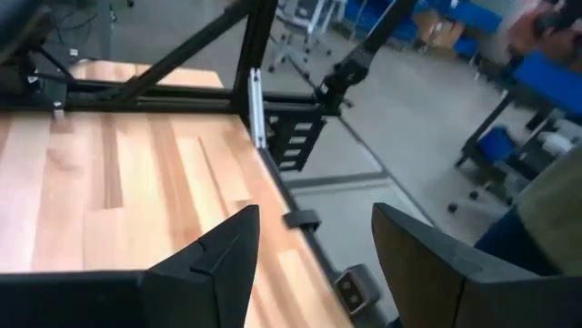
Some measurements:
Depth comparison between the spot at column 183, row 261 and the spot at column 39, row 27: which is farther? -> Farther: the spot at column 39, row 27
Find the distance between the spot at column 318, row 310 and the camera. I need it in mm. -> I'd estimate 365 mm.
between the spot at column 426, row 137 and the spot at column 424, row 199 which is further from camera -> That's the spot at column 426, row 137.
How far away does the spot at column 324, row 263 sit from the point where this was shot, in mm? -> Close to 421 mm.
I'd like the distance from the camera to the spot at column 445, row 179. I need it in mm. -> Looks like 2371 mm.
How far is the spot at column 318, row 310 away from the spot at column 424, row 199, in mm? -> I get 1941 mm.
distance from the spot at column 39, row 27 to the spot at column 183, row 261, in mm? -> Around 512 mm.
